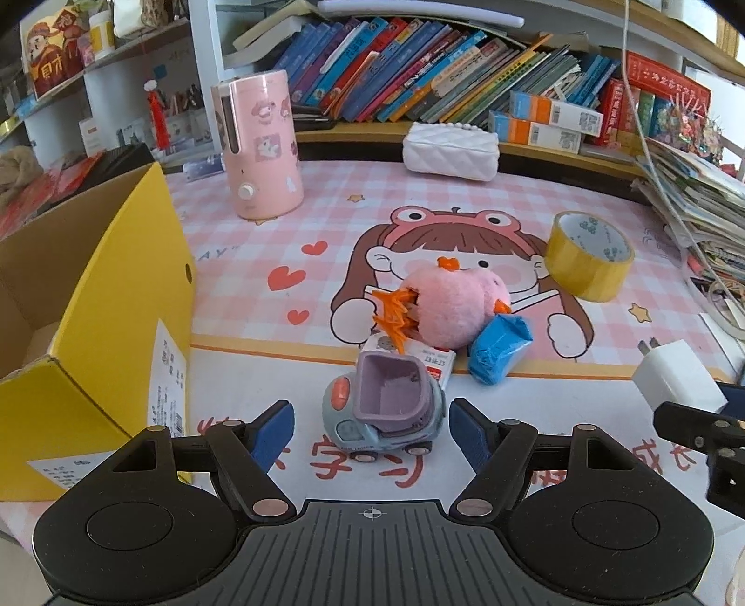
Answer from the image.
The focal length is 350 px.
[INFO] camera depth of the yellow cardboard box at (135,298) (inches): 6.1
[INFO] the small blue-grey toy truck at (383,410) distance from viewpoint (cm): 15.3
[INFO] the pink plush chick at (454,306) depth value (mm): 194
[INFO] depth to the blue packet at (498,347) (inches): 7.4
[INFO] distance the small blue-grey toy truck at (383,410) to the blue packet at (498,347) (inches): 3.1
